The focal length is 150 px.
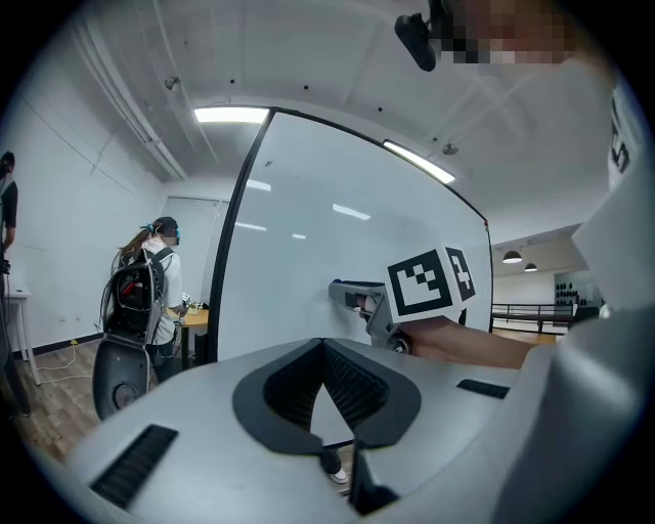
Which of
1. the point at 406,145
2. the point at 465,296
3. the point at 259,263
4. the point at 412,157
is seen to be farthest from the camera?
the point at 406,145

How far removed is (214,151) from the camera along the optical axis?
1794 mm

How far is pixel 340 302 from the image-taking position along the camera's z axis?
222 millimetres

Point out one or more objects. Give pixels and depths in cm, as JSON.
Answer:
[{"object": "whiteboard", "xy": [297, 256], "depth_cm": 29.2}]

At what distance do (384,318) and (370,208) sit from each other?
28.9 centimetres

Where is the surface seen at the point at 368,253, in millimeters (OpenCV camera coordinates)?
(97, -19, 343)

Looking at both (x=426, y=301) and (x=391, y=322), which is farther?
(x=391, y=322)

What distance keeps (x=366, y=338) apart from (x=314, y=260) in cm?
20.7

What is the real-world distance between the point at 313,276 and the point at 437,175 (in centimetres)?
233.6

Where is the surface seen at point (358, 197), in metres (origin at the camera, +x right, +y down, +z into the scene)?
(0.079, -0.157, 0.354)

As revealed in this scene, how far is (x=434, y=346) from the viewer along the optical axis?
0.131m

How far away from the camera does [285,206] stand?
0.967 ft

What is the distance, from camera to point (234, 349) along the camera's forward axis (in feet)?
0.764

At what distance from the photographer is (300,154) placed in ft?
1.045

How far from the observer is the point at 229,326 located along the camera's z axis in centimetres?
23.6

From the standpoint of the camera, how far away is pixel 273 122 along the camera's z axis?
1.003ft

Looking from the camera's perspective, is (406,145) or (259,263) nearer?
(259,263)

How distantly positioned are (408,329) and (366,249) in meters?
0.220
